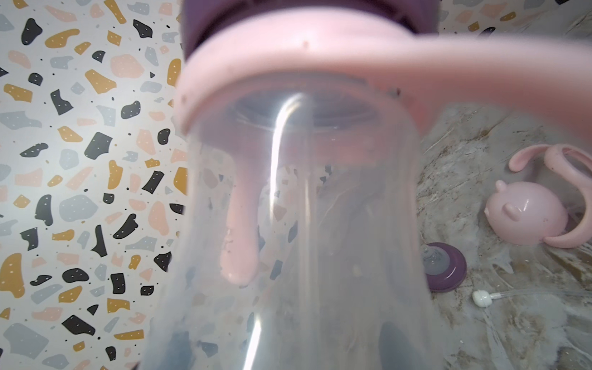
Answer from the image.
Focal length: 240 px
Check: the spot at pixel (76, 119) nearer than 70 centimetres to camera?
Yes
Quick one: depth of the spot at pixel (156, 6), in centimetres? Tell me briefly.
The range from the camera to the spot at pixel (156, 6) is 55.5 centimetres.
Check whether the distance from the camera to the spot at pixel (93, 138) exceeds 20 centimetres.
Yes
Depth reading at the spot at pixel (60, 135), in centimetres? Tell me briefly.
From the lens, the spot at pixel (60, 135) is about 45.0 centimetres away.
